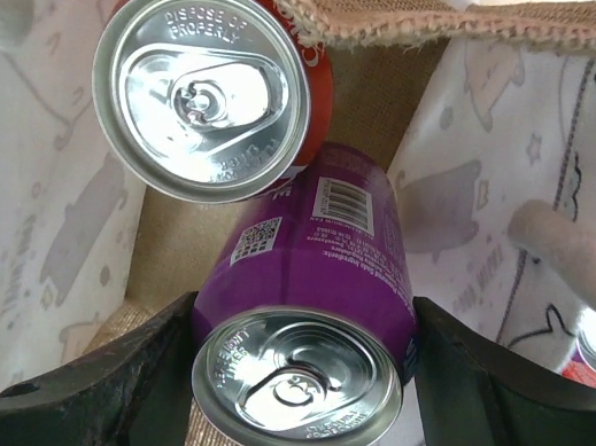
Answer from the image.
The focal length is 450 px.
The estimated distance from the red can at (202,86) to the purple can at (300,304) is 0.058 m.
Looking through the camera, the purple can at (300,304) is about 0.102 m away.
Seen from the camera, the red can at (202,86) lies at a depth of 0.112 m.
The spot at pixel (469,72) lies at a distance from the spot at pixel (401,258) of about 0.080 m.
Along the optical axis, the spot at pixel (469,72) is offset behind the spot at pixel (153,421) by 0.072 m.
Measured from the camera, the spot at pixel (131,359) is 0.090 m away.
